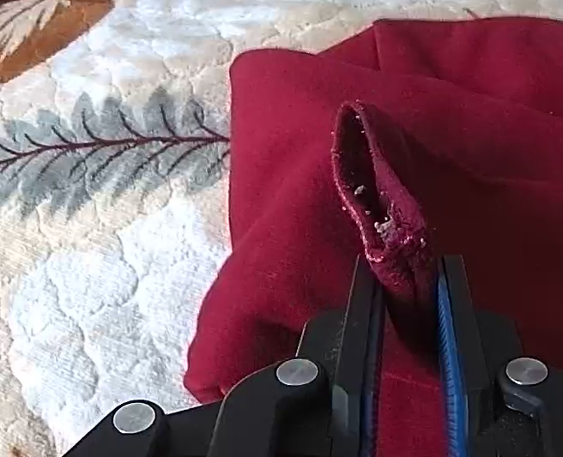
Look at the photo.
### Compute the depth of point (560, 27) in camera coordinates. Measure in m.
The depth is 0.23 m.

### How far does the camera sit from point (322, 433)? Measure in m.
Maybe 0.08 m.

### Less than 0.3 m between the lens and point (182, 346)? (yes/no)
Yes.

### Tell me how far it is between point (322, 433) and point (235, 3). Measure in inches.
They're about 10 in apart.

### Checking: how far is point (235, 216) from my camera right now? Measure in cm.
Around 19 cm.

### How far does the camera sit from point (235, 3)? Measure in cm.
It's 28 cm away.

